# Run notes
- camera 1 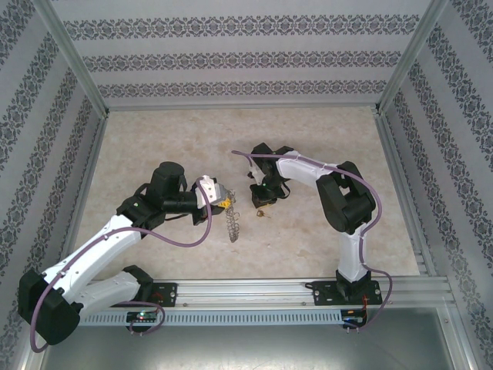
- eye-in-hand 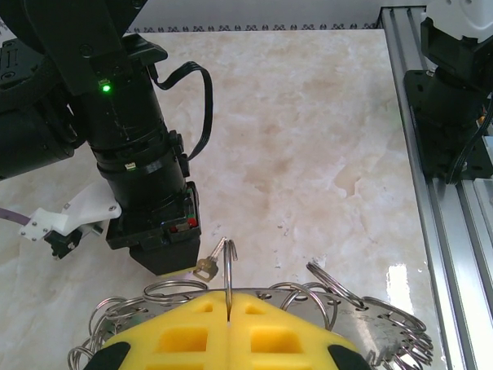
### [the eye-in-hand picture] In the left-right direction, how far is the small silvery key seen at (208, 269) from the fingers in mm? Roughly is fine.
21 millimetres to the left

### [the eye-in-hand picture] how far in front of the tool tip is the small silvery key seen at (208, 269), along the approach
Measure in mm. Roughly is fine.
192 millimetres

